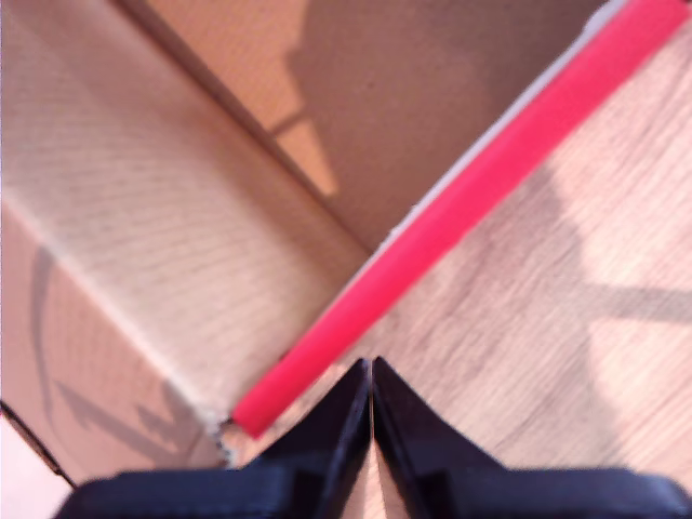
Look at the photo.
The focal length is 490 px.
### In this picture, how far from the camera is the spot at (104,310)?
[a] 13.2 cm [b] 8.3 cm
b

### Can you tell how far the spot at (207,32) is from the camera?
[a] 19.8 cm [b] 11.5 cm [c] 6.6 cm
a

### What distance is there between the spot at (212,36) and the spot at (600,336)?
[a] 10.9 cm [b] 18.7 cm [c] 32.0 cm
b

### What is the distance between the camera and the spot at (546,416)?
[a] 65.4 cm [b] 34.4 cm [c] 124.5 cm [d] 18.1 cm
d

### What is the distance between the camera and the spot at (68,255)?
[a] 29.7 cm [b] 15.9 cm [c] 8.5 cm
c

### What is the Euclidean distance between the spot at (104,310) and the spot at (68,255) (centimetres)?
1.2 cm

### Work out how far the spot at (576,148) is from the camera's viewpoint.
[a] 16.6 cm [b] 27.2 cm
a

